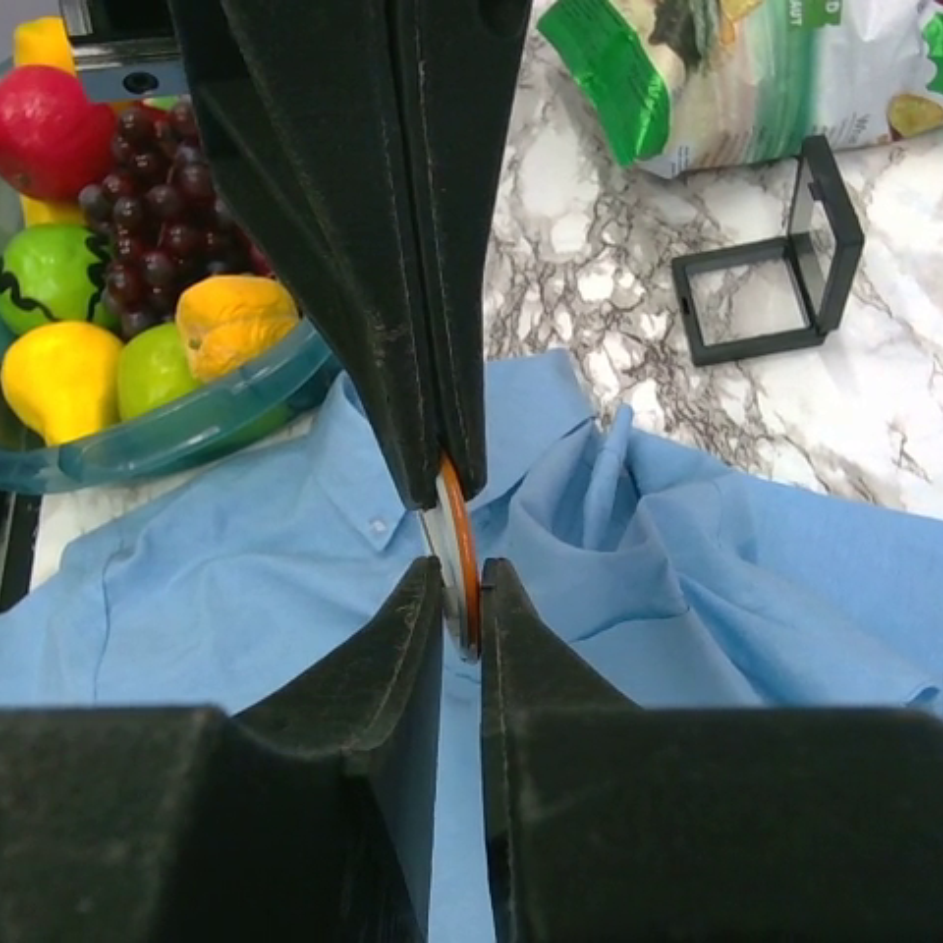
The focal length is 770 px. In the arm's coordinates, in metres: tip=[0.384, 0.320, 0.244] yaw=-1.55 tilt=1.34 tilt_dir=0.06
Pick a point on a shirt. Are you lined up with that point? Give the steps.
Shirt: at (708, 584)
Going straight down, the gripper lands at: (465, 577)
Error right in the picture ≈ 0.058 m
Error up in the picture ≈ 0.035 m
Picture right, in the arm's axes = (cos(yaw), sin(yaw)) = (cos(-1.55), sin(-1.55)) = (0.021, -1.000)
Picture up, in the arm's axes = (-sin(yaw), cos(yaw)) = (1.000, 0.021)
Move = error right · picture right + error up · picture up = 0.058 · (0.021, -1.000) + 0.035 · (1.000, 0.021) = (0.036, -0.057) m
Goal = tip + move = (0.384, 0.320) + (0.036, -0.057) = (0.420, 0.263) m
Length of the move = √(0.036² + (-0.057)²) = 0.067 m
Lined up (within 0.02 m)? 0.067 ≥ 0.02, so no
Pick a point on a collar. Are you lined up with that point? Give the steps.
Collar: at (537, 401)
Going straight down, the gripper lands at: (465, 577)
Error right in the picture ≈ -0.004 m
Error up in the picture ≈ 0.154 m
Picture right, in the arm's axes = (cos(yaw), sin(yaw)) = (cos(-1.55), sin(-1.55)) = (0.021, -1.000)
Picture up, in the arm's axes = (-sin(yaw), cos(yaw)) = (1.000, 0.021)
Move = error right · picture right + error up · picture up = -0.004 · (0.021, -1.000) + 0.154 · (1.000, 0.021) = (0.154, 0.007) m
Goal = tip + move = (0.384, 0.320) + (0.154, 0.007) = (0.538, 0.327) m
Length of the move = √(0.154² + 0.007²) = 0.154 m
Lined up (within 0.02 m)? 0.154 ≥ 0.02, so no
